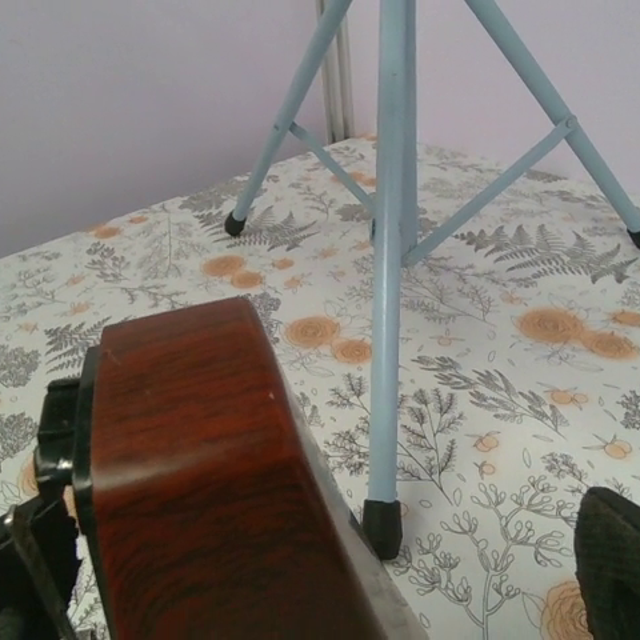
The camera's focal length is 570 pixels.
Q1. Specify the displacement of the fingertips to the thin metal rod at pixel x=562, y=132, resolved along the gripper's left-right, up-down and forward-back axes.
A1. Move 15.9cm to the right, 2.2cm up and 35.2cm forward.

